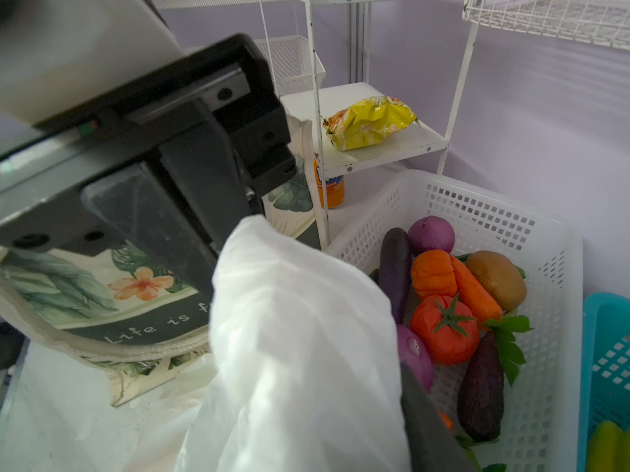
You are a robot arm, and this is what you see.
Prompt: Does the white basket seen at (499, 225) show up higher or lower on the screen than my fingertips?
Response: higher

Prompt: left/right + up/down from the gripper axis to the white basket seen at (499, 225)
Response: 23.3 centimetres to the right, then 9.3 centimetres down

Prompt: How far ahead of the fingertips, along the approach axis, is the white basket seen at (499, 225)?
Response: 30.4 centimetres

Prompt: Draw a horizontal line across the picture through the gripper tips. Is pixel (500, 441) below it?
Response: yes

